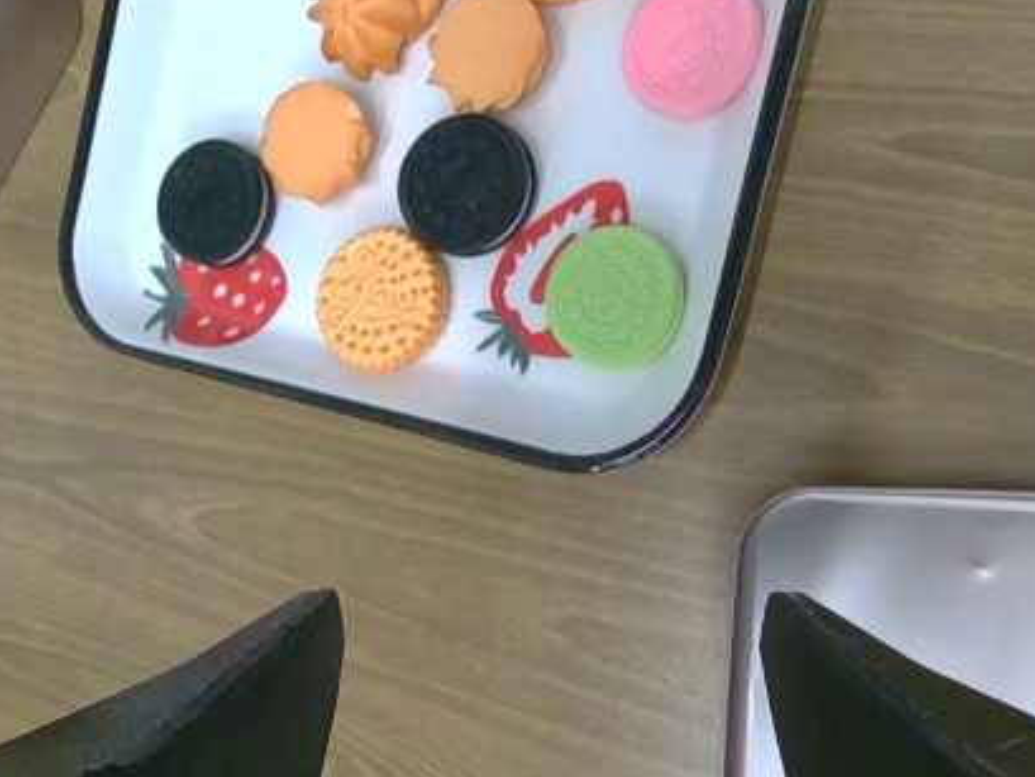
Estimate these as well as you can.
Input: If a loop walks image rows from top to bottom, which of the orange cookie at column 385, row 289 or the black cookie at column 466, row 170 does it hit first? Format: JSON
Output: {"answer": "the black cookie"}
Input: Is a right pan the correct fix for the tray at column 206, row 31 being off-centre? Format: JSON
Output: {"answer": "no"}
